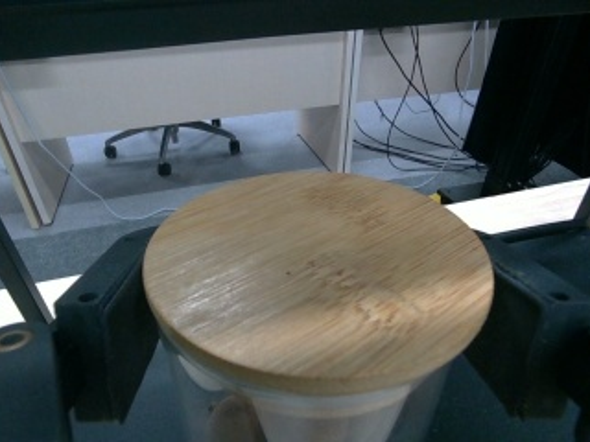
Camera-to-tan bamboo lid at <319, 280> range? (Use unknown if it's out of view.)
6.3 cm
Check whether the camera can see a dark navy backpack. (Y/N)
N
